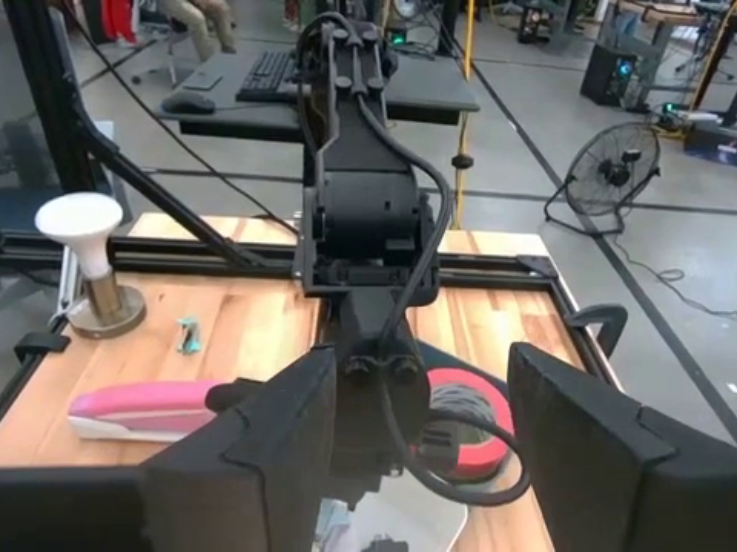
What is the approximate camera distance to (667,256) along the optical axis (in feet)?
8.629

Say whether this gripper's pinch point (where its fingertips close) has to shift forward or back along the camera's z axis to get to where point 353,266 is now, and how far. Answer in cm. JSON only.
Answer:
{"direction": "forward", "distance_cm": 19.4}

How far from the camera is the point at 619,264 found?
254.2 centimetres

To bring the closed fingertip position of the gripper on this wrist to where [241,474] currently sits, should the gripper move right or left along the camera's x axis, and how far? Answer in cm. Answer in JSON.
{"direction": "left", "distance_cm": 2.7}

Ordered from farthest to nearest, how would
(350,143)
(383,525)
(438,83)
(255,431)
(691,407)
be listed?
(691,407) > (438,83) > (383,525) > (350,143) > (255,431)

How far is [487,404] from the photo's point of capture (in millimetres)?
532

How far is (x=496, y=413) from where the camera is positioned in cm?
52.4

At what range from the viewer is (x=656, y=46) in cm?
460.2

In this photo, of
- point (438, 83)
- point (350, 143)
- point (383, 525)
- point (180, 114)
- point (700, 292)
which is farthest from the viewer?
point (700, 292)

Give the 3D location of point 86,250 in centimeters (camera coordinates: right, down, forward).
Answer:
(-34.7, -3.1, 61.6)

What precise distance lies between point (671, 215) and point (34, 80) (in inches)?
131.58

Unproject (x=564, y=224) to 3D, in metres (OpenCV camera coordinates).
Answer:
(1.133, -0.297, 2.845)

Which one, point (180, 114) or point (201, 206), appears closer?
point (180, 114)

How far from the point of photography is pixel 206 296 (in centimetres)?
75.8

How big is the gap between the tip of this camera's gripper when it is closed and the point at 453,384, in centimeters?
45.6

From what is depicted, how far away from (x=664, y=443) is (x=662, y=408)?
6.750ft

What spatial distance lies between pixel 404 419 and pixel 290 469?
20.3 centimetres

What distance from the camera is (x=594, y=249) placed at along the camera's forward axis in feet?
8.705

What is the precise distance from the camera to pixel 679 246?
9.005 ft

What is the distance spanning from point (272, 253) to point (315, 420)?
30.39 inches

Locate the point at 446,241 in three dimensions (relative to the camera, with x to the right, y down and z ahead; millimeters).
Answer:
(145, -64, 925)

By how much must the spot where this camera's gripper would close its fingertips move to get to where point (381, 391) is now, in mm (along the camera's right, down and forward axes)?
(-6, 40, 145)

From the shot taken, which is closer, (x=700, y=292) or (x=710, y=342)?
(x=710, y=342)

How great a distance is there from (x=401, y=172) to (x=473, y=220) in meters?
2.577

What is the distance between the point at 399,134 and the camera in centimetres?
369.0

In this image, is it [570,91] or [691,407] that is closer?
[691,407]

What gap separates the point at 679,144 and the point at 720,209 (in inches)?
45.23
